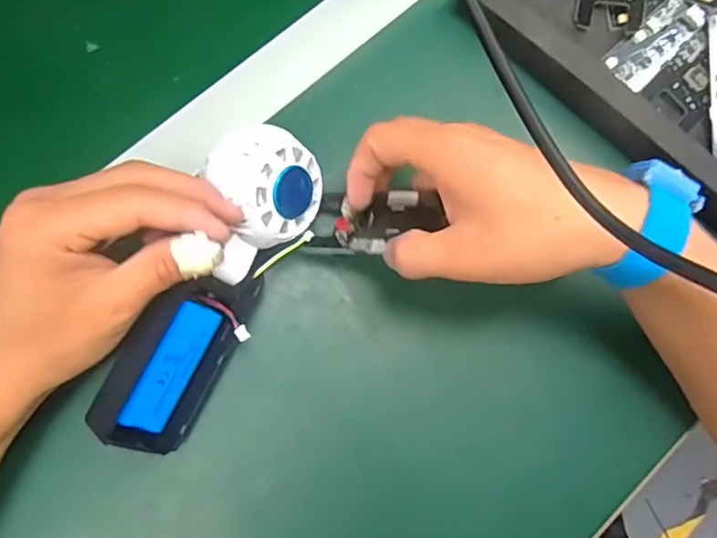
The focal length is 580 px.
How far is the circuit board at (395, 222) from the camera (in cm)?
31.5
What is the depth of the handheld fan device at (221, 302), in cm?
30.0
